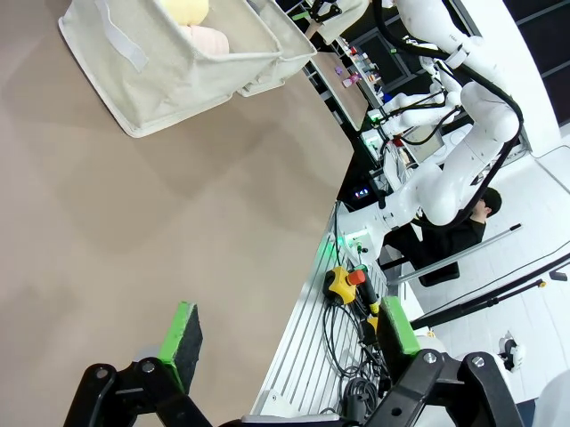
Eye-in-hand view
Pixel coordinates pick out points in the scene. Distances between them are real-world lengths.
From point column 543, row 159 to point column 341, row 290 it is 4310 mm.
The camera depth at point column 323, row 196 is 721 mm.
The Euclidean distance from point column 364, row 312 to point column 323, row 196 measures 437 mm.
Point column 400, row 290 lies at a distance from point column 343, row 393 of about 638 mm.
